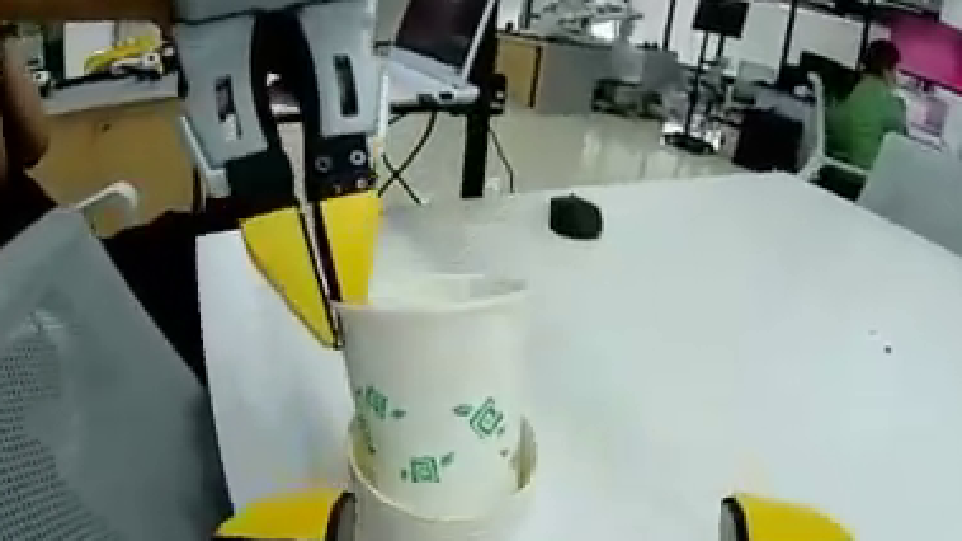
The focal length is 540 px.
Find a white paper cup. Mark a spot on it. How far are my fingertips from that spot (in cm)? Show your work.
Where the fingertips would meet: at (576, 462), depth: about 12.8 cm
White paper cup: at (437, 349), depth: about 15.6 cm
Forward = object depth - fingertip depth = 15.6 - 12.8 = 2.8 cm
Right of the fingertips: about -3.9 cm
Down from the fingertips: about -2.4 cm
Total distance = sqrt(forward^2 + right^2 + down^2) = sqrt(2.8^2 + (-3.9)^2 + (-2.4)^2) = 5.4 cm
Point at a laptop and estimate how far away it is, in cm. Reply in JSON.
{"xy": [448, 13], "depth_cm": 65.3}
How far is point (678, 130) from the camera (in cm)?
476.9
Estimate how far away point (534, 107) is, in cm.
494.0
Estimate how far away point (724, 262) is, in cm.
64.7
